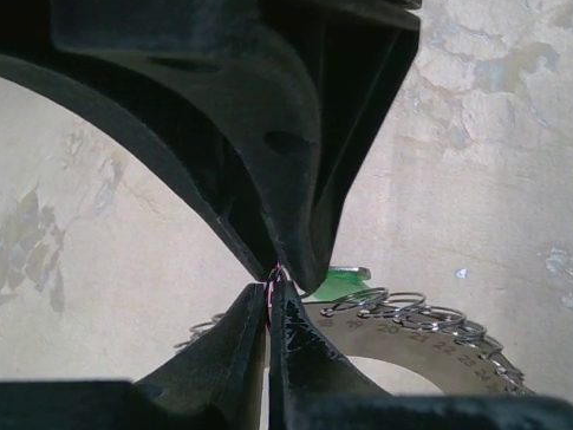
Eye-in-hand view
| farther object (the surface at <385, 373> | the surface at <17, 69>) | The surface at <385, 373> |
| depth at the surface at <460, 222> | 10.7 inches |
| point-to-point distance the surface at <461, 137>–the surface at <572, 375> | 5.4 inches |
